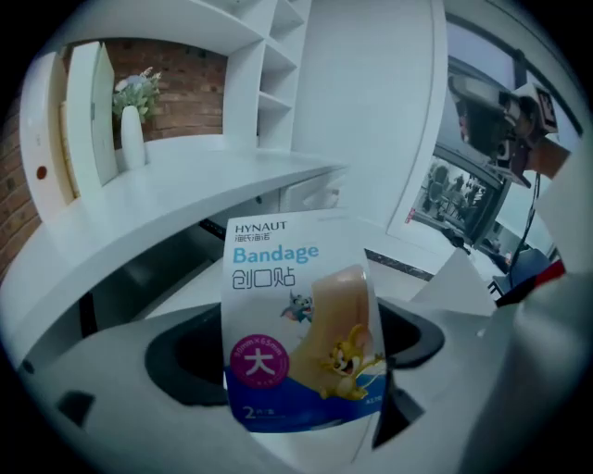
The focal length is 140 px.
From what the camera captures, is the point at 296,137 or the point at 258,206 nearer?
the point at 258,206

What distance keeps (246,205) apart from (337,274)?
0.746 feet

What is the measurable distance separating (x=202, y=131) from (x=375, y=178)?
1.09 metres

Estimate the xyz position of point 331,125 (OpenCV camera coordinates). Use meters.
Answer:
(0.222, -0.769, 0.813)

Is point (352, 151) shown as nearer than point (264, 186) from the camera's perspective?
No

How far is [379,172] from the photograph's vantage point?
85.8cm

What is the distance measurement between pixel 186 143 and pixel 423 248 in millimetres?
1716

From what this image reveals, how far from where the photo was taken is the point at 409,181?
0.80 metres

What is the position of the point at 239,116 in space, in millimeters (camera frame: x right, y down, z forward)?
(-259, -518, 468)

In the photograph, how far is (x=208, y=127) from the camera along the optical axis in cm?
51.9

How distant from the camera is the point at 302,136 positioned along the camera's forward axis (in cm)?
92.4

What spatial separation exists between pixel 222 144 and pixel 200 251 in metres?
0.52

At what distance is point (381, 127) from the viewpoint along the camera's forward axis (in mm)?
698

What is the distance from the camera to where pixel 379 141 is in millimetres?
750

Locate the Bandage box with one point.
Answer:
(296, 324)

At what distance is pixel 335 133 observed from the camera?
2.738 feet

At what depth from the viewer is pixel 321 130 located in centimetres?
85.2

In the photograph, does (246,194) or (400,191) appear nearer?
(246,194)
